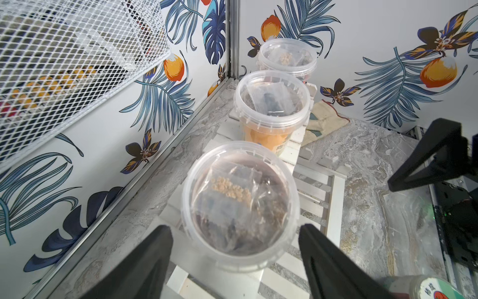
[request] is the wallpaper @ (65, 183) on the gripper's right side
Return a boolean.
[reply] false
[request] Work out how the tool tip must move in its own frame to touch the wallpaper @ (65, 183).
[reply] left 33.9 cm, down 13.5 cm, forward 19.9 cm
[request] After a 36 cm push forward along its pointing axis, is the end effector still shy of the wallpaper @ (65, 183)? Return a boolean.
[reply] false
